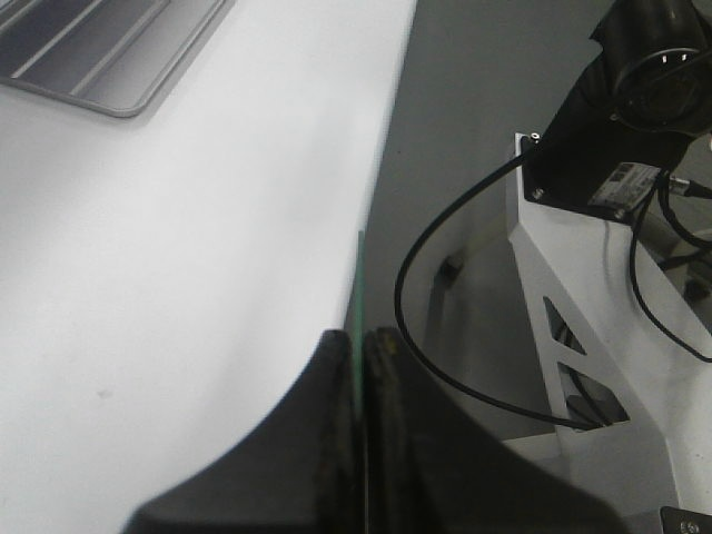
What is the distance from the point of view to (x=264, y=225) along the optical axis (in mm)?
374

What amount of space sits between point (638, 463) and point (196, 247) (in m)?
0.37

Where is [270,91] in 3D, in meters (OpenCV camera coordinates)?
(-0.072, -0.129, 0.463)

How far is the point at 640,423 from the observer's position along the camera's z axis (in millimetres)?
428

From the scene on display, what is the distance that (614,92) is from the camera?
371 mm

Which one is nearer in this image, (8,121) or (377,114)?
(8,121)

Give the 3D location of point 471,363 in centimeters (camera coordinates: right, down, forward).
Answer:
(25.1, 26.1, 120.4)

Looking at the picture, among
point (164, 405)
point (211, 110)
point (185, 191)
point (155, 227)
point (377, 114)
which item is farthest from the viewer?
point (377, 114)

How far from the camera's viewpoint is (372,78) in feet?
1.67

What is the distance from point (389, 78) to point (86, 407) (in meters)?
0.38

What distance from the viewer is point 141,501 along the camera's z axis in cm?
25.7

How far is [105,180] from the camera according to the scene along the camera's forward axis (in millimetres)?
368

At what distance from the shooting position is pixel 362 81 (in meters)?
0.50

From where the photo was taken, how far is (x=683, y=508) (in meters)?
0.38

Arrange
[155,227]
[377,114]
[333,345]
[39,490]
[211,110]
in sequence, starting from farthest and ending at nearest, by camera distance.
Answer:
[377,114] → [211,110] → [155,227] → [39,490] → [333,345]

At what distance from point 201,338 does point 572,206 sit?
0.32 metres

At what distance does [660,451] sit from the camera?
409 mm

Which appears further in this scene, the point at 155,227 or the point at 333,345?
the point at 155,227

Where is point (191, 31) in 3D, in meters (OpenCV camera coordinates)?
(-0.145, -0.187, 0.486)

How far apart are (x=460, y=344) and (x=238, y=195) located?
0.93 metres

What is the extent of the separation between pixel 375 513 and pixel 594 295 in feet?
1.26

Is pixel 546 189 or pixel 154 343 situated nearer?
pixel 154 343

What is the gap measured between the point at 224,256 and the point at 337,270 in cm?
7.4
